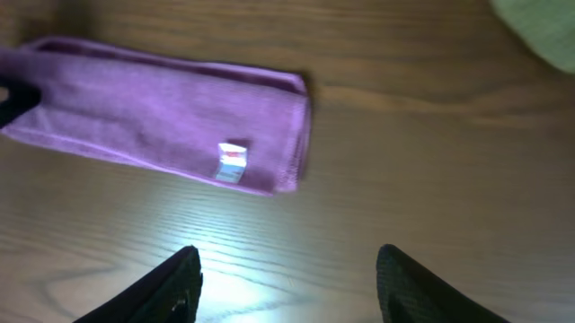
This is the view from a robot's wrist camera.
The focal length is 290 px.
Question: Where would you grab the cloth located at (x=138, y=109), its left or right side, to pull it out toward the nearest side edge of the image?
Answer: Left.

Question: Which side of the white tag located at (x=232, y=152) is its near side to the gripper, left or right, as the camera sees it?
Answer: Right.

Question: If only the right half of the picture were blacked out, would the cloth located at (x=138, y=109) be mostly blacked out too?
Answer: No.

